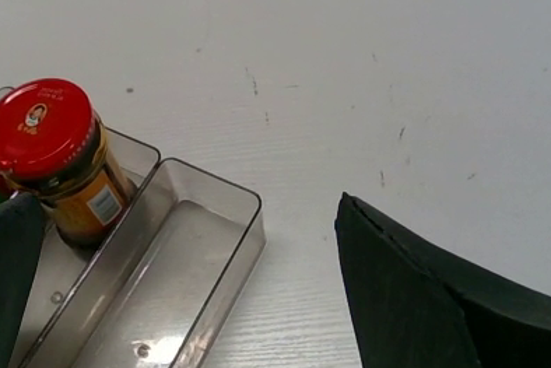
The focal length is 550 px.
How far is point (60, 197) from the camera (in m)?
0.32
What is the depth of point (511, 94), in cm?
43.0
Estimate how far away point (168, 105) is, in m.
0.48
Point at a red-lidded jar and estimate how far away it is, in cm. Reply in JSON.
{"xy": [45, 139], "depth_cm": 30.1}
